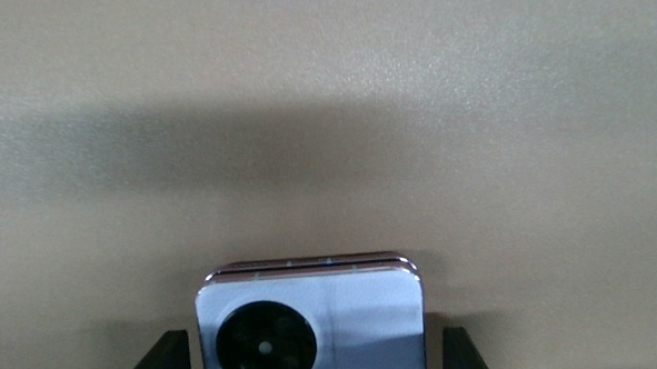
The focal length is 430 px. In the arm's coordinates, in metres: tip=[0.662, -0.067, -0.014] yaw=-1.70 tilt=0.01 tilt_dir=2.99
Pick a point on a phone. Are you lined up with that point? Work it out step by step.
Phone: pixel (355, 339)
Spot straight below the gripper: (316, 336)
Gap right in the picture ≈ 0.014 m
Gap up in the picture ≈ 0.010 m
Picture right, in the arm's axes = (cos(yaw), sin(yaw)) = (cos(-1.70), sin(-1.70)) = (-0.129, -0.992)
Picture up, in the arm's axes = (-sin(yaw), cos(yaw)) = (0.992, -0.129)
Move = gap right × picture right + gap up × picture up = 0.014 × (-0.129, -0.992) + 0.010 × (0.992, -0.129) = (0.008, -0.015) m
New position = tip + move = (0.662, -0.067) + (0.008, -0.015) = (0.670, -0.082) m
Distance to move = √(0.008² + (-0.015)²) = 0.017 m
Lined up (within 0.02 m)? 0.017 < 0.02, so yes
